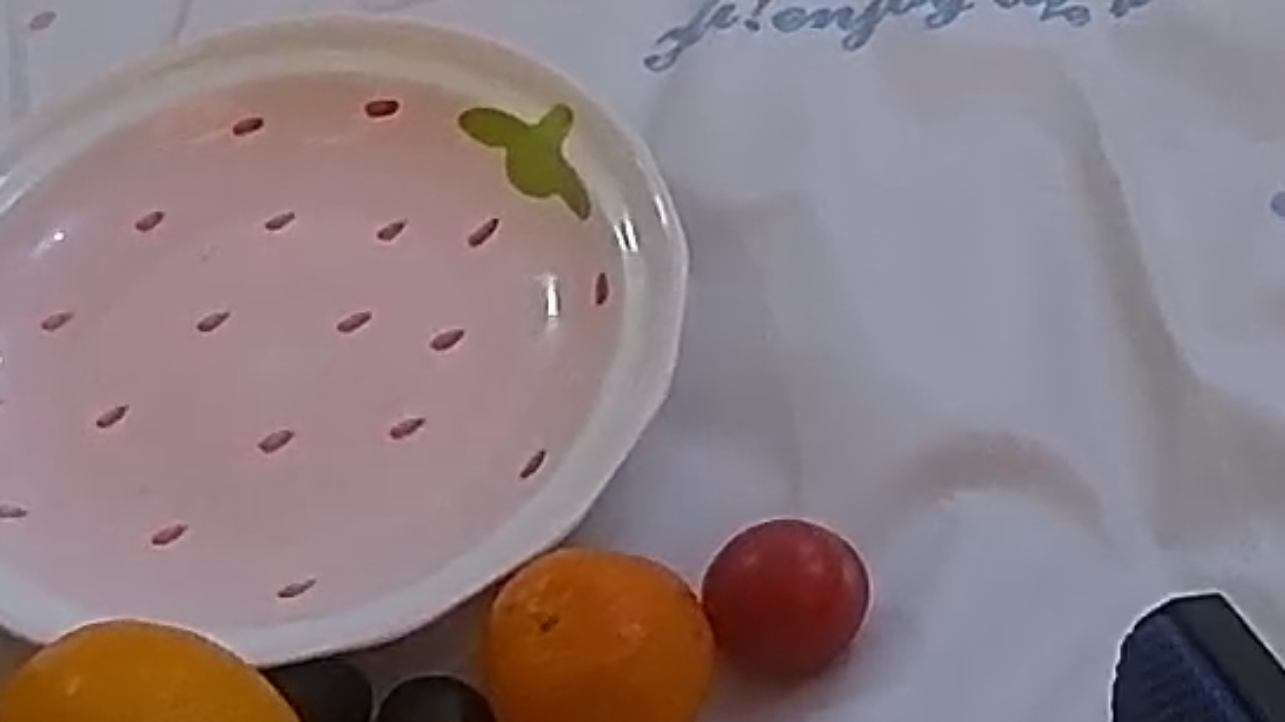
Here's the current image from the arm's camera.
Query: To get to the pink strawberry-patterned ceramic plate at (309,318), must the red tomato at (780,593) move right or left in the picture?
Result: Left.
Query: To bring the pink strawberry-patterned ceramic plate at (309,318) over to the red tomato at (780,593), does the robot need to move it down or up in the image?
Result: Down.
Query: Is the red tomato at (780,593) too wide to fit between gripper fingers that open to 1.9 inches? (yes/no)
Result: No.
